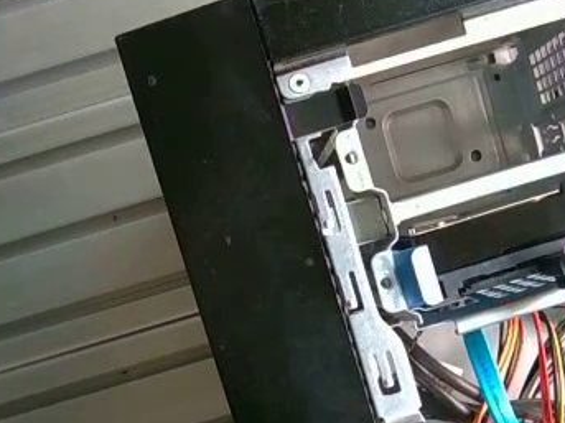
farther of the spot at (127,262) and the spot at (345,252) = the spot at (127,262)
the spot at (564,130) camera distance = 12 inches
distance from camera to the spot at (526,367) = 12 inches
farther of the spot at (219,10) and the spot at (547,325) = the spot at (547,325)
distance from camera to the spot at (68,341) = 13 inches
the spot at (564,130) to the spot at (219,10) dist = 8 inches
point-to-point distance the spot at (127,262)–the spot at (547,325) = 8 inches
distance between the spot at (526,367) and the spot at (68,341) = 9 inches
